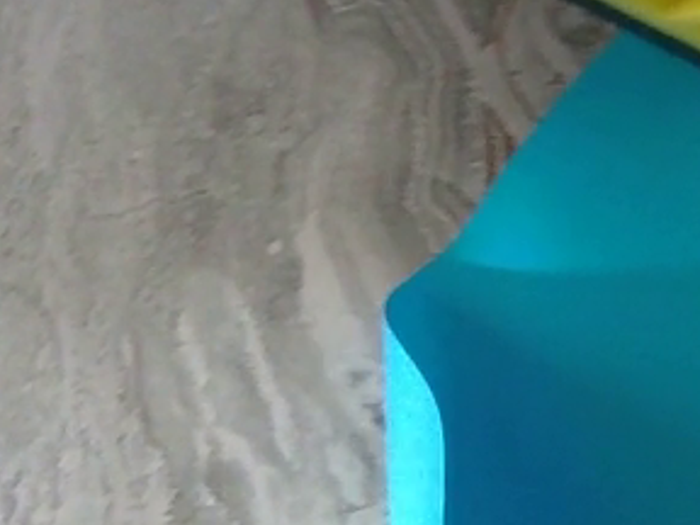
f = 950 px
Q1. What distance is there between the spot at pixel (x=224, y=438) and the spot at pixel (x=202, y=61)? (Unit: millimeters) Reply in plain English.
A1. The direct distance between the spot at pixel (x=224, y=438) and the spot at pixel (x=202, y=61) works out to 70 mm.

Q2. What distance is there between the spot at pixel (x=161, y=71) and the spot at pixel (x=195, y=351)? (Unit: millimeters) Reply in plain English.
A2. The direct distance between the spot at pixel (x=161, y=71) and the spot at pixel (x=195, y=351) works out to 57 mm.

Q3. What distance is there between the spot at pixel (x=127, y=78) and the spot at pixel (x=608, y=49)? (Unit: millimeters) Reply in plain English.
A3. The direct distance between the spot at pixel (x=127, y=78) and the spot at pixel (x=608, y=49) works out to 91 mm.

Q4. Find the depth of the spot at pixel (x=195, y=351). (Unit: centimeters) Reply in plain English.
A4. The spot at pixel (x=195, y=351) appears at a camera distance of 15.1 cm.

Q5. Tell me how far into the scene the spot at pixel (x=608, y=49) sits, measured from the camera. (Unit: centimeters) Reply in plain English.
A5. Along the camera's viewing axis, the spot at pixel (x=608, y=49) is 13.6 cm out.

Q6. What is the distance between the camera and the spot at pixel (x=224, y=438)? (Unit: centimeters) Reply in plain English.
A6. The z-distance from the camera to the spot at pixel (x=224, y=438) is 14.3 cm.

